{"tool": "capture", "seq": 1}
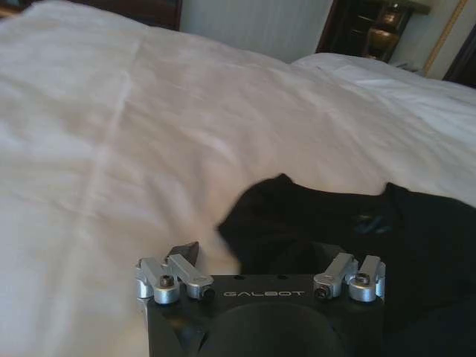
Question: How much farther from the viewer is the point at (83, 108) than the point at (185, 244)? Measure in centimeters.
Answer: 13 centimetres

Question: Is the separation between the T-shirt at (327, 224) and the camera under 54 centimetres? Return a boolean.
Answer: True

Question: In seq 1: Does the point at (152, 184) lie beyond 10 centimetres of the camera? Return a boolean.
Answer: True

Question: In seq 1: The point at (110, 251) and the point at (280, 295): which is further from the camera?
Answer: The point at (110, 251)

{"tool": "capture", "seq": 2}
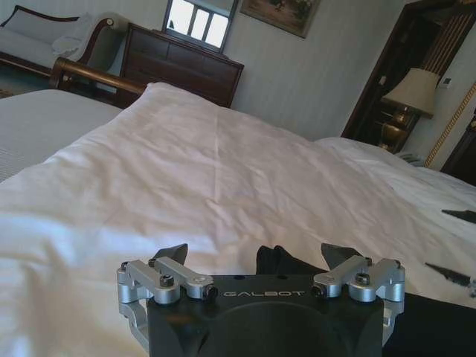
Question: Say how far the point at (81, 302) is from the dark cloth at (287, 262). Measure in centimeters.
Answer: 23 centimetres

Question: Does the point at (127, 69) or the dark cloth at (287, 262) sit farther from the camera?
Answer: The point at (127, 69)

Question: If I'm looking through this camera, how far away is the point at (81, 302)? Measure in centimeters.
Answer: 27 centimetres

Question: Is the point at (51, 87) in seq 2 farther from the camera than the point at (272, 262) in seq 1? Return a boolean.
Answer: True

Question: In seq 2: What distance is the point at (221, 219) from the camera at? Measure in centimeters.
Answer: 46 centimetres

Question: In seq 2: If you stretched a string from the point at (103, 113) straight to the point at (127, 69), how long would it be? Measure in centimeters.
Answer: 178 centimetres

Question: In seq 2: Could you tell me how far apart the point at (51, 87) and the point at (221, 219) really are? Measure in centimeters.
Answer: 148 centimetres

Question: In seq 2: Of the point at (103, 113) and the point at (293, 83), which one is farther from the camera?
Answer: The point at (293, 83)

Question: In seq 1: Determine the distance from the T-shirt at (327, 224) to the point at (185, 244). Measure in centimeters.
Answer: 15 centimetres

